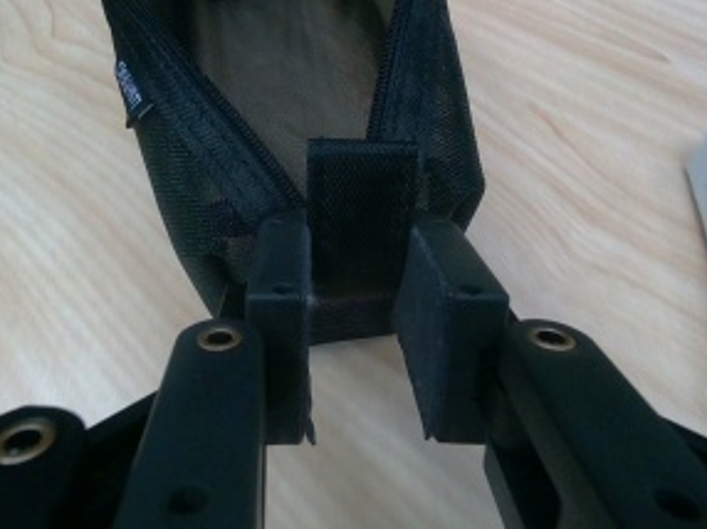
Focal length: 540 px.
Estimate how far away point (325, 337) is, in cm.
13.5
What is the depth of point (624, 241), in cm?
17.2
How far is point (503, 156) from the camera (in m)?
0.194
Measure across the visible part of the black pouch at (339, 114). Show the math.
Actual size ≈ 6.9 cm
Edges: (144, 153), (464, 90)
Apparent size = √((464 − 144)² + (153 − 90)²) = 326 px
